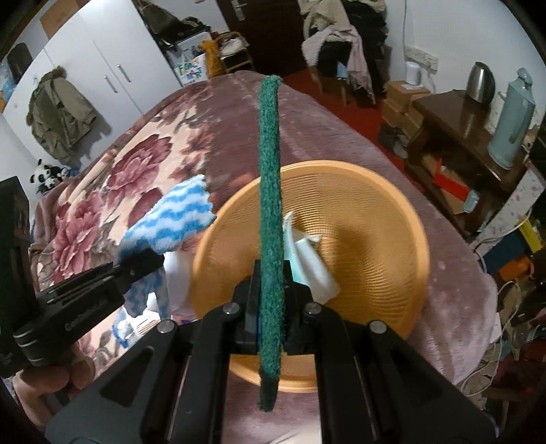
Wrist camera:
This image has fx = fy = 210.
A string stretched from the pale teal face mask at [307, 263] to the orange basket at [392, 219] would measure 4.6 in.
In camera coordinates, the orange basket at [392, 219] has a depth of 8.3 in.
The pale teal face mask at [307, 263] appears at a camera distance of 9.9 in.
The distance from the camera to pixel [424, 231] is 11.4 in.
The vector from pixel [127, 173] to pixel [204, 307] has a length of 30.0 in.
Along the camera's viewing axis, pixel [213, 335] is 2.5 in out.
